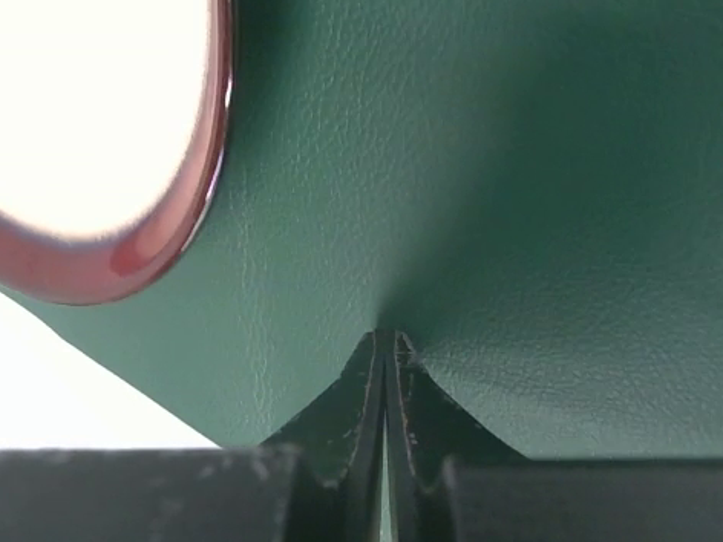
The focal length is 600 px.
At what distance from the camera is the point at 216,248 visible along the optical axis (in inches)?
6.84

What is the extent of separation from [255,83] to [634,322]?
97mm

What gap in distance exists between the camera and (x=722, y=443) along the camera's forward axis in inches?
4.77

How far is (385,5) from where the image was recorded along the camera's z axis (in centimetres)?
11.4

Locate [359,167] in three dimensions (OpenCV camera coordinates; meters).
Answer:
(0.000, -0.023, 0.134)

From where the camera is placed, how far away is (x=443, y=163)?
0.12m

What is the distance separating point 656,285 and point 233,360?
133 millimetres

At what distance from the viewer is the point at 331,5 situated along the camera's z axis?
11.9cm

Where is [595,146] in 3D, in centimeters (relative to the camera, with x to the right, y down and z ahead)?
(4.3, -2.3, 10.8)

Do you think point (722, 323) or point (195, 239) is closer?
point (722, 323)

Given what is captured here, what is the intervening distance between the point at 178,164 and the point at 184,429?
0.384 ft

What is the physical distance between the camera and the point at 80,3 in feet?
0.49

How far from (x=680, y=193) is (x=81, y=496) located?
0.10m

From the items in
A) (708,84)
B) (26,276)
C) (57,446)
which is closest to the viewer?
(708,84)

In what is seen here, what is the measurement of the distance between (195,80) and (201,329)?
0.279 feet

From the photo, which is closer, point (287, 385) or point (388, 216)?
point (388, 216)

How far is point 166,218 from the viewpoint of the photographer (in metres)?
0.16

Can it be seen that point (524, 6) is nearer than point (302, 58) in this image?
Yes

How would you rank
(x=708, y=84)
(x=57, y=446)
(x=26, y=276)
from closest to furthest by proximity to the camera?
(x=708, y=84)
(x=26, y=276)
(x=57, y=446)

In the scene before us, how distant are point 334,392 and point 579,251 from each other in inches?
2.23

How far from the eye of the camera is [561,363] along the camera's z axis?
13.3cm

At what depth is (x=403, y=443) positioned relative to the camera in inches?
3.25

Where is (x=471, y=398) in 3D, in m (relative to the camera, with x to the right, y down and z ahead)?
(0.028, 0.032, 0.150)
